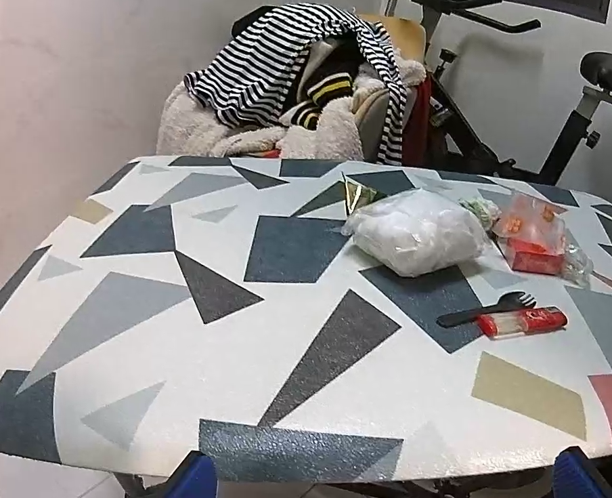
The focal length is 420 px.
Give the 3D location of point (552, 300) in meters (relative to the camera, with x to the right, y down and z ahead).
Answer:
(0.234, 0.042, 0.346)

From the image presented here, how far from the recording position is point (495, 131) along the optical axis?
4.607 ft

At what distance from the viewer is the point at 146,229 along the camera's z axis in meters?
0.460

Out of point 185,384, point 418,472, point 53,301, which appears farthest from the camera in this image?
point 53,301

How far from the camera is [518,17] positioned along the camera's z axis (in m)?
1.212

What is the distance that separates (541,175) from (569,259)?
856mm

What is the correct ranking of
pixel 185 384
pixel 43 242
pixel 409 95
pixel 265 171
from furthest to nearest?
pixel 409 95, pixel 265 171, pixel 43 242, pixel 185 384

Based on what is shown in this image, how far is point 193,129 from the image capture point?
3.297 ft

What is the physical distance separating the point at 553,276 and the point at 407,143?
0.795 m

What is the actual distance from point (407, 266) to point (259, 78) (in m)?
0.788

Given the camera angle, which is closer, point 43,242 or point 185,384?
point 185,384

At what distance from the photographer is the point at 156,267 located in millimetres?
384

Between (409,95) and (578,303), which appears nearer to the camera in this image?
(578,303)

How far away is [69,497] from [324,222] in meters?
0.715

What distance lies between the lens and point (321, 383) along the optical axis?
0.256m

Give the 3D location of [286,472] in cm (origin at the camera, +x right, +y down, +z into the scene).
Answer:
(-1.5, 12.0, 20.4)

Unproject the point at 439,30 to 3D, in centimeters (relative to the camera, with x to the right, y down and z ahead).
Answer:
(47.9, -90.4, 145.2)

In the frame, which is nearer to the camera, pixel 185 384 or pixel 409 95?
pixel 185 384

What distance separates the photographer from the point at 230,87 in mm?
990

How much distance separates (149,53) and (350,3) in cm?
83.9

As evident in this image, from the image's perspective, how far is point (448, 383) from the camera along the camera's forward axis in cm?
25.4

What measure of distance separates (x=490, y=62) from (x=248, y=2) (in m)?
0.876

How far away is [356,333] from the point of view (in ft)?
0.989
